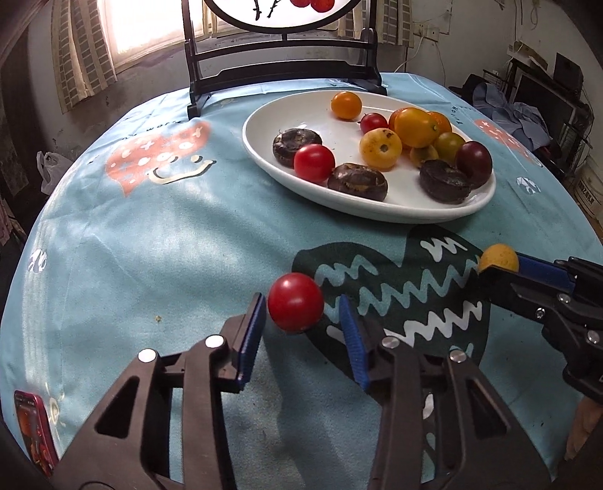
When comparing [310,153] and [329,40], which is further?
[329,40]

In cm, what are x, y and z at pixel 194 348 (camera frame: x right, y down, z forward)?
(-3.8, 3.9, 6.9)

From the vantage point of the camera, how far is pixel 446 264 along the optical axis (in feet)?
0.43

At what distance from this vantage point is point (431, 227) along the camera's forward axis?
0.16 meters

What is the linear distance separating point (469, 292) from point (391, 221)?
0.08 metres

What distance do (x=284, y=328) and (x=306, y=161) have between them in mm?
111

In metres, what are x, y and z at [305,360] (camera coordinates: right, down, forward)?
(0.002, 0.062, 0.108)

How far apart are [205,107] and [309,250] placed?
357mm

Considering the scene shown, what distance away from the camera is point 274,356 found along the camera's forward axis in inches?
4.28

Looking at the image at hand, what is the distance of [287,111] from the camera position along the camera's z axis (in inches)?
9.83

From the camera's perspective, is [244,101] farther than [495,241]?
Yes

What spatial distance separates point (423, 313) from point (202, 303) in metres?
0.13

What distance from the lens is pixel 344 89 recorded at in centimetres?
38.3

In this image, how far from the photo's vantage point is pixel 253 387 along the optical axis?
0.10 meters

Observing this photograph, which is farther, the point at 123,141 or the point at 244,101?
the point at 244,101

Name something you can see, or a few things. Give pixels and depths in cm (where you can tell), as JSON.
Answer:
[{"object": "round yellow fruit", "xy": [498, 257], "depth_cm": 8.7}, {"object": "dark wooden stand", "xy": [283, 64], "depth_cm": 34.3}, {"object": "red cherry tomato", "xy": [296, 303], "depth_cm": 10.6}, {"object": "red phone", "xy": [34, 430]}, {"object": "white plate", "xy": [377, 215], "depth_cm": 13.3}]

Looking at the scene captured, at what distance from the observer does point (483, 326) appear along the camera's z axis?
109mm

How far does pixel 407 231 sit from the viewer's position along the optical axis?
0.15 m
